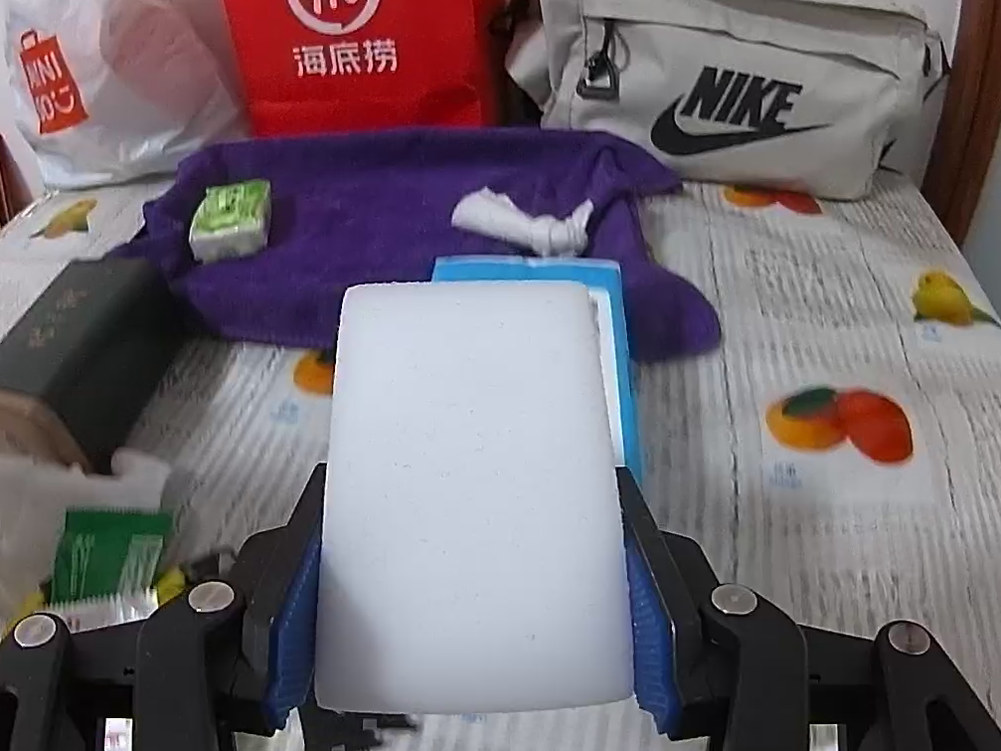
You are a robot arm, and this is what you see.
Question: camera to the white sponge block seen at (472, 493) distance pls
In cm, please.
Answer: 10.2 cm from the camera.

Question: Give me the width of the white sponge block seen at (472, 493), please. In cm, please.
Answer: 5.1 cm or so.

